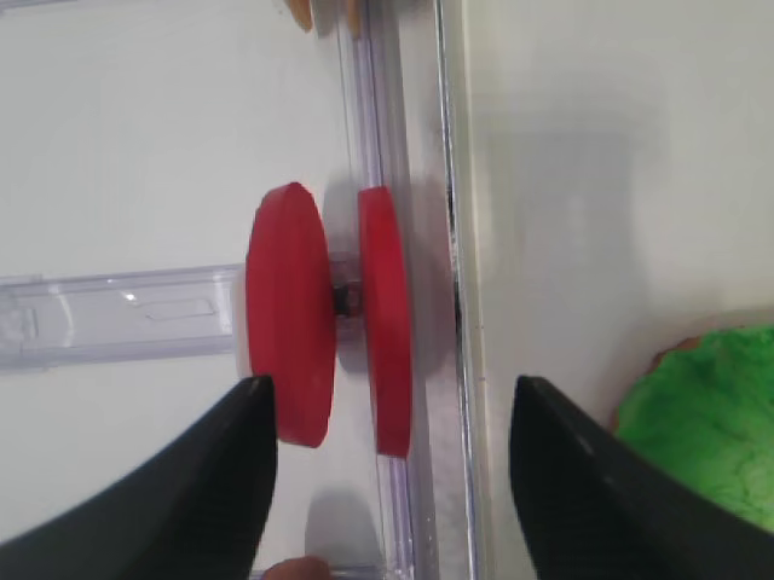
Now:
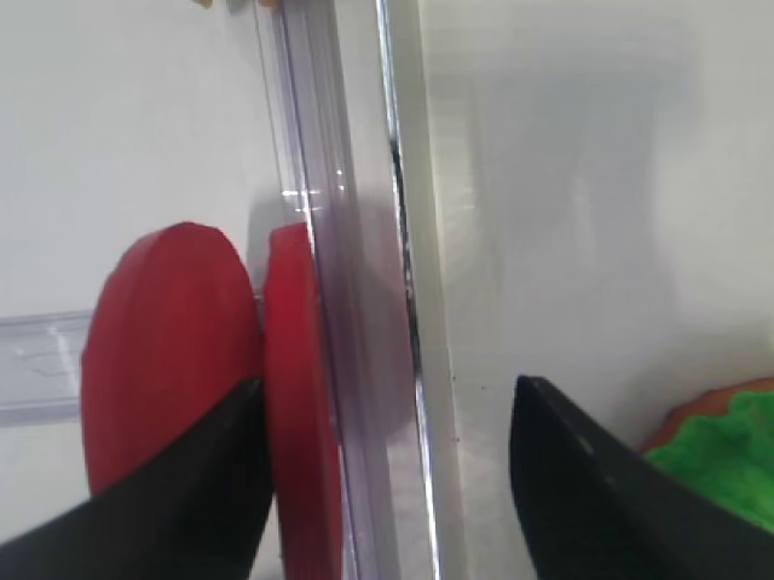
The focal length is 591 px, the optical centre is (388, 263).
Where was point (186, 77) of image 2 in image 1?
[282, 86]
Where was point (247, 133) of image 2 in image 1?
[327, 130]
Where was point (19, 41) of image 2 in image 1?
[153, 56]
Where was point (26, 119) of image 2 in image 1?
[154, 115]
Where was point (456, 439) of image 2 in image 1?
[483, 378]
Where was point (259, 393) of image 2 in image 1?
on the gripper
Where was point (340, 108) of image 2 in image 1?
[400, 111]
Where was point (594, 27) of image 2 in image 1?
[595, 54]
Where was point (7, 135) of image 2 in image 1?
[138, 128]
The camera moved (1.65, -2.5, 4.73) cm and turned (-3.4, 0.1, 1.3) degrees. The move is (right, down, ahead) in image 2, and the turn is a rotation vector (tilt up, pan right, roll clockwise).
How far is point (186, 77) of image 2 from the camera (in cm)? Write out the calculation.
In image 1: (282, 86)
Lens distortion: small
Corrected for the turn = (282, 86) rotated by (3.4, -0.1, -1.3) degrees = (274, 50)
Parallax in x = 274 - 186 = 88 px
Pixels from centre = 274 - 388 = -114 px
Depth = (focal length × move right - pixels from centre × move ahead) / parallax = (591 × 1.65 - (-114) × 4.73) / 88 = (975.15 - (-539.22)) / 88 = 1514.37 / 88 = 17.2 cm
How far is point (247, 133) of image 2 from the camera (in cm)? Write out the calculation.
In image 1: (327, 130)
Lens distortion: small
Corrected for the turn = (327, 130) rotated by (3.4, -0.1, -1.3) degrees = (322, 94)
Parallax in x = 322 - 247 = 75 px
Pixels from centre = 322 - 388 = -66 px
Depth = (focal length × move right - pixels from centre × move ahead) / parallax = (591 × 1.65 - (-66) × 4.73) / 75 = (975.15 - (-312.18)) / 75 = 1287.33 / 75 = 17.2 cm
